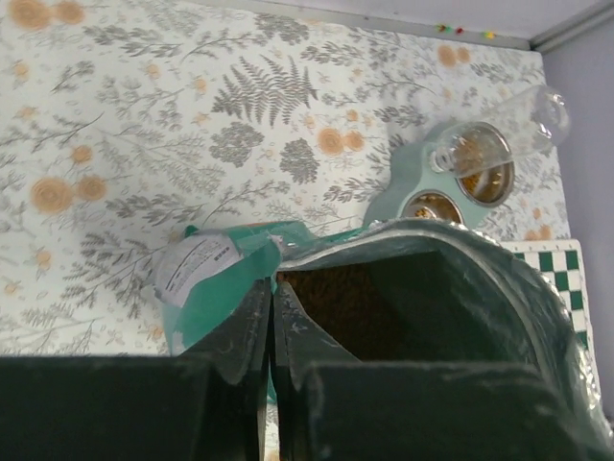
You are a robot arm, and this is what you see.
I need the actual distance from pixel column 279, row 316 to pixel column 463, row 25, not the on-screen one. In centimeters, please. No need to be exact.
approx. 81 cm

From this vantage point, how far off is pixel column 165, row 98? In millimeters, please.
approx. 487 mm

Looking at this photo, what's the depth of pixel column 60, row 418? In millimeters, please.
approx. 29 mm

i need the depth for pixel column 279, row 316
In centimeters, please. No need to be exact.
approx. 10 cm

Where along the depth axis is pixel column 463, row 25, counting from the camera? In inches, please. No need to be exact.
approx. 30 in

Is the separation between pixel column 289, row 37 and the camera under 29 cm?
no

